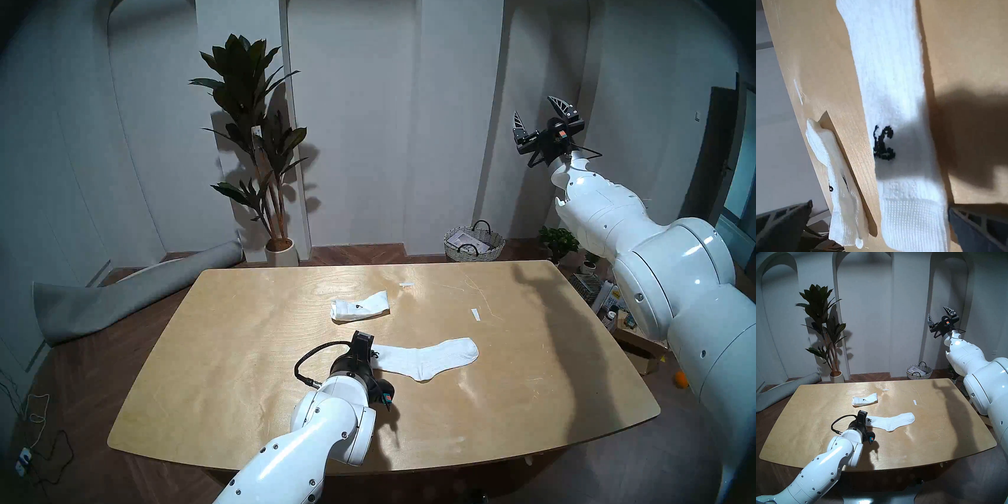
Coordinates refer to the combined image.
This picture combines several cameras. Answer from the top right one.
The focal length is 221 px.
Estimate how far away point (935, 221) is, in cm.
12.2
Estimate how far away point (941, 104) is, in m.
0.101
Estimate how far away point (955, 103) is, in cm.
9.4
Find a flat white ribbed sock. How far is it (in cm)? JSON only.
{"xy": [883, 47], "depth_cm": 11.8}
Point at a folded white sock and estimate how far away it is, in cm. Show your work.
Location: (833, 182)
Opposite edges: (824, 128), (851, 245)
Span in pixels = √((851 - 824)² + (245 - 128)²) = 120 px
Physical span ≈ 12.8 cm
Distance = focal length × physical span / span in pixels = 221 × 12.8 / 120 = 23.6 cm
